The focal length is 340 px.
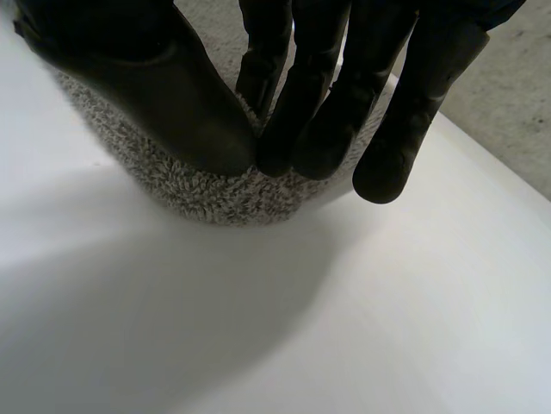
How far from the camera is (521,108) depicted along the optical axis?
0.525 meters

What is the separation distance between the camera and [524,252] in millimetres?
286

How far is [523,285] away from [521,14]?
47.6 centimetres

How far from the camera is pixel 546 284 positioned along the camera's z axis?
10.20 inches

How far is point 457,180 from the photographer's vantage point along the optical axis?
0.334m

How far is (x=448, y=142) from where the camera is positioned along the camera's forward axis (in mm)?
443

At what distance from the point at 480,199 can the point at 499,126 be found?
29.8 centimetres

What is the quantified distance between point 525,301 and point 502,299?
0.030 meters

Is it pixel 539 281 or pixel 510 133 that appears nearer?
pixel 539 281

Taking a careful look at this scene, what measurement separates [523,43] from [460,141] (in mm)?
181

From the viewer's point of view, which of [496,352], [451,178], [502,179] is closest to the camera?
[496,352]

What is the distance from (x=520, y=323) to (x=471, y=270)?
0.126 ft

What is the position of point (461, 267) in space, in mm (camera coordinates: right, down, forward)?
(114, 39, 204)

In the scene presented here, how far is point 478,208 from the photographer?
1.002ft

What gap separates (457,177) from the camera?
0.342 m

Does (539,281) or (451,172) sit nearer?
(539,281)

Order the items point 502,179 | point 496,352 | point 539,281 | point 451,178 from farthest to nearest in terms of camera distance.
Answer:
point 502,179
point 451,178
point 539,281
point 496,352

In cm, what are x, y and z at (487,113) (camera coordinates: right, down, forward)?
(35.5, -14.9, 55.4)

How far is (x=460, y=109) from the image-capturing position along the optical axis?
0.579 meters

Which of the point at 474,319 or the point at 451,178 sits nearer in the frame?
the point at 474,319

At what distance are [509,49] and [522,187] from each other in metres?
0.218

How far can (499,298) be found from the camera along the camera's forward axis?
20.5cm

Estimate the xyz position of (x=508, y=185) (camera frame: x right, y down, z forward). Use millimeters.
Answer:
(314, -24, 448)
